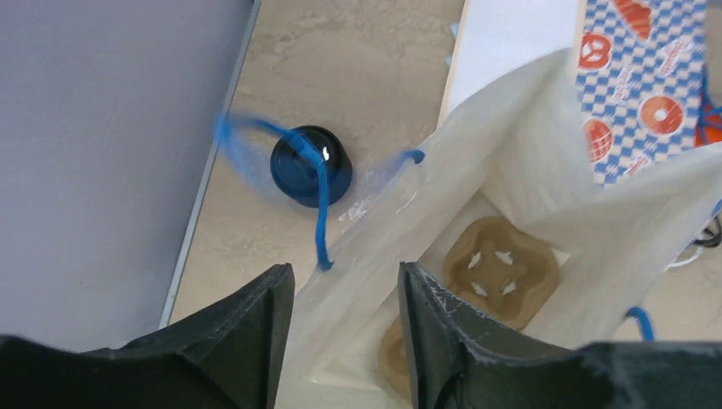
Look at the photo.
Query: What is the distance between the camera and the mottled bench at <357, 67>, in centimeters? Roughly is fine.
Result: 50 cm
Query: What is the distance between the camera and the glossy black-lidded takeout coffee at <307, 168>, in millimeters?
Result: 411 mm
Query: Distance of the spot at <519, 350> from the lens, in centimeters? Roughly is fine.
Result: 7 cm
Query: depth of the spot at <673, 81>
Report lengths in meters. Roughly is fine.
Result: 0.41 m
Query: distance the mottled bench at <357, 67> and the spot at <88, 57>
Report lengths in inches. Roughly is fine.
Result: 12 in
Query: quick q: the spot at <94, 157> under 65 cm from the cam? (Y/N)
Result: Y
